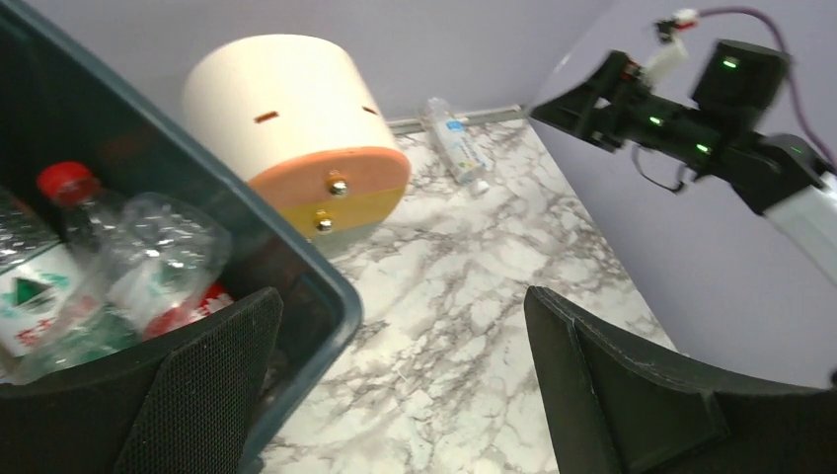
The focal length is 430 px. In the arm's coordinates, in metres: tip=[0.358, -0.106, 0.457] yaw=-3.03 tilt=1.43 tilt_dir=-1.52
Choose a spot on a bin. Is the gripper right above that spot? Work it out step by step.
Bin: pixel (77, 118)
Going straight down, the gripper lands at: (331, 367)
Offset right in the picture: about -0.178 m
Offset up in the picture: about 0.161 m
Picture right, in the arm's axes = (cos(yaw), sin(yaw)) = (cos(-3.03), sin(-3.03)) = (-0.994, -0.111)
Picture up, in the arm's axes = (-sin(yaw), cos(yaw)) = (0.111, -0.994)
Move = offset right * picture right + offset up * picture up = -0.178 * (-0.994, -0.111) + 0.161 * (0.111, -0.994) = (0.195, -0.140) m
Target = tip + move = (0.358, -0.106) + (0.195, -0.140) = (0.553, -0.246) m
Distance to move = sqrt(0.195^2 + (-0.140)^2) = 0.240 m
Lined up (within 0.02 m)? 0.240 >= 0.02, so no
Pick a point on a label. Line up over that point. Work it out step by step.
Label: pixel (38, 281)
Going straight down, the gripper lands at: (331, 367)
Offset right in the picture: about -0.174 m
Offset up in the picture: about 0.061 m
Picture right, in the arm's axes = (cos(yaw), sin(yaw)) = (cos(-3.03), sin(-3.03)) = (-0.994, -0.111)
Picture up, in the arm's axes = (-sin(yaw), cos(yaw)) = (0.111, -0.994)
Move = offset right * picture right + offset up * picture up = -0.174 * (-0.994, -0.111) + 0.061 * (0.111, -0.994) = (0.180, -0.041) m
Target = tip + move = (0.358, -0.106) + (0.180, -0.041) = (0.538, -0.147) m
Distance to move = sqrt(0.180^2 + (-0.041)^2) = 0.185 m
Already lined up (within 0.02 m)? 0.185 >= 0.02, so no
